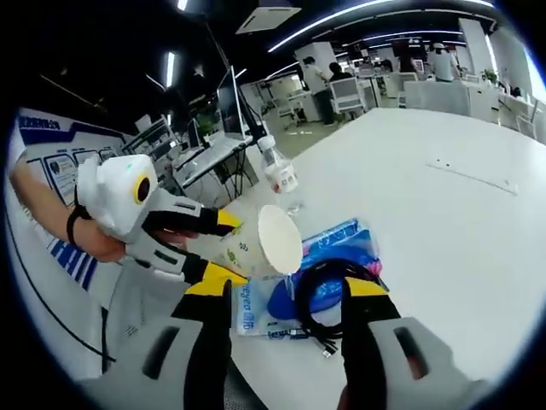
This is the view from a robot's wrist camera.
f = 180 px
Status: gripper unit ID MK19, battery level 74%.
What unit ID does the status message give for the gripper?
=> The gripper's unit ID is MK19.
Would you say the cup seen at (260, 243) lies more than 310 millimeters from where the camera is?
=> nope
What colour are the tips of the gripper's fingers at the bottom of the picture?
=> Yellow
Checking: how far is the point at (240, 324) from my camera right now?
=> 211 millimeters
What distance is the bottle seen at (278, 171) from the camera at?
=> 340 millimeters
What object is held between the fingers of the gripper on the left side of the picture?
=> It is a paper cup, tilted so that its open end can be seen.
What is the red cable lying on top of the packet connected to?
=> The cable on the packet is black, not red, and it lies coiled without being visibly plugged into anything.
